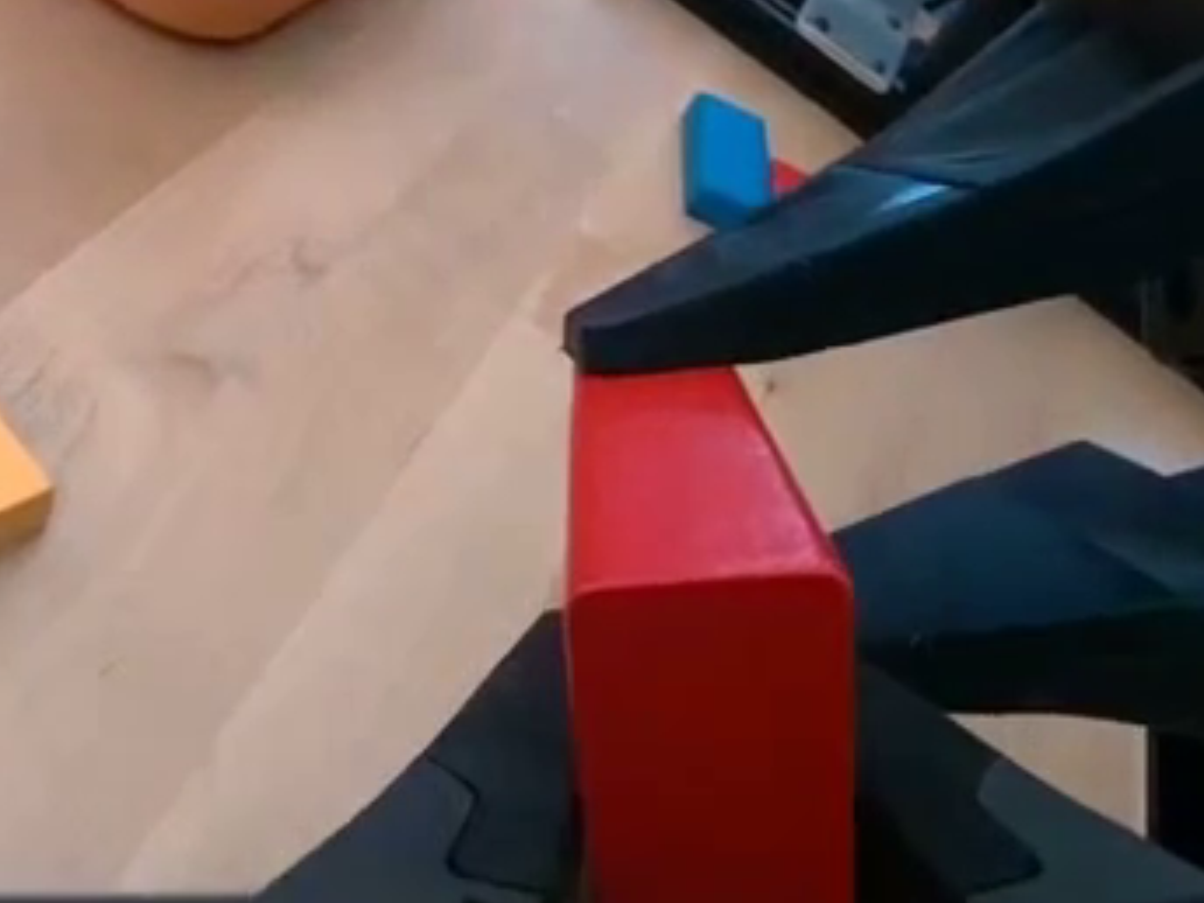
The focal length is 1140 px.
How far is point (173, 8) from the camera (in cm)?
31.5
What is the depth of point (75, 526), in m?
0.23
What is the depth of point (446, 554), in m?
0.27
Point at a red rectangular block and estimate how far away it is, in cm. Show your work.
Pixel: (712, 684)
Opposite edges: (568, 703), (852, 703)
Size in pixels = 852 − 568 = 284 px
Physical size ≈ 1.6 cm
Distance from the camera = focal length × physical size ÷ size in pixels = 1140 × 1.6 ÷ 284 = 6.4 cm
